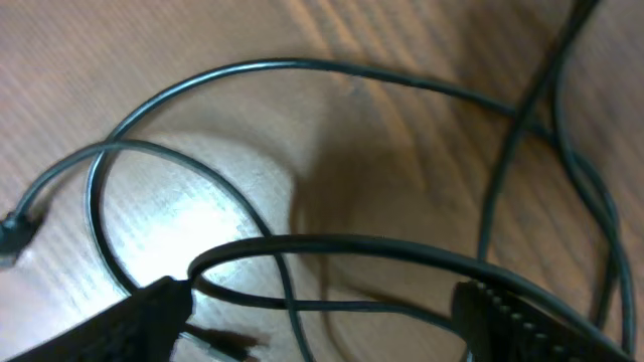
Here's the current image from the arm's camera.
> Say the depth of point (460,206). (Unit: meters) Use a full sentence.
As far as I can tell, point (460,206) is 0.162 m from the camera.
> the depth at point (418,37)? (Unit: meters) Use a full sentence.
The camera sees point (418,37) at a depth of 0.156 m.
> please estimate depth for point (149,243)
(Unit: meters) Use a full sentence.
From the viewpoint of this photo, point (149,243) is 0.164 m away.
